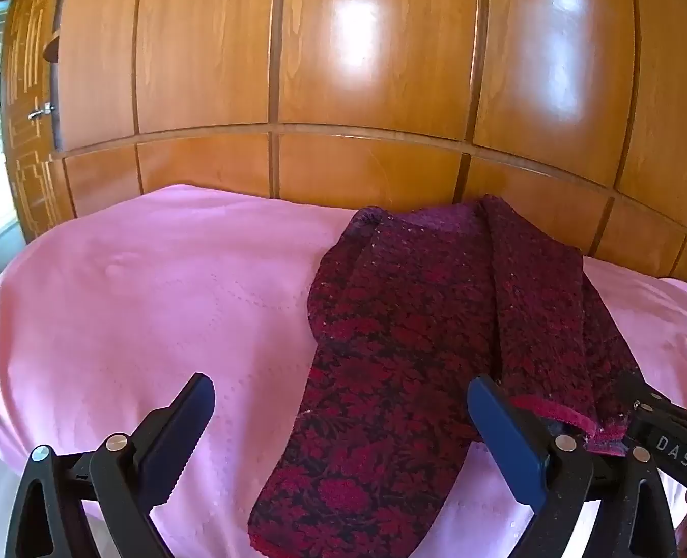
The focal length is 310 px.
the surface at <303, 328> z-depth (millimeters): 295
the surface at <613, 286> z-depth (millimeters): 428
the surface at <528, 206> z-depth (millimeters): 620
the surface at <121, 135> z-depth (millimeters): 638
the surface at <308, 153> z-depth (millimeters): 631
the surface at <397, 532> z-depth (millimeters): 135
